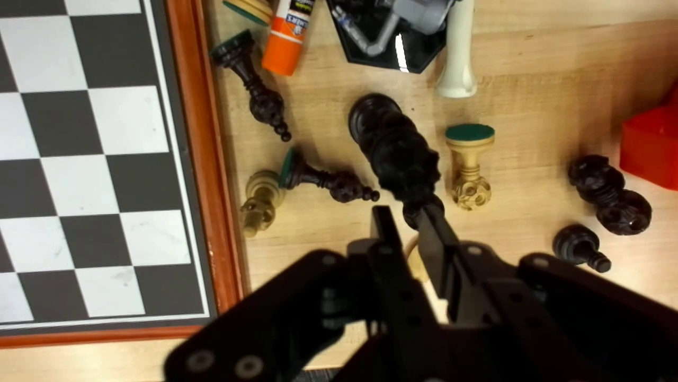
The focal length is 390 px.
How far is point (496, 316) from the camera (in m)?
0.094
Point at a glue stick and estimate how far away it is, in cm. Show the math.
Location: (286, 51)
Edges: (271, 30), (303, 39)
Size in pixels = sqrt((303 - 271)^2 + (39 - 30)^2) = 33 px
Physical size ≈ 1.9 cm
Depth = focal length * physical size / size in pixels = 390 * 1.9 / 33 = 22.5 cm
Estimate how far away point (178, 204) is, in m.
0.252
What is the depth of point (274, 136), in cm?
25.9
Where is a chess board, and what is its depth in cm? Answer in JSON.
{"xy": [104, 261], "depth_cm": 26.5}
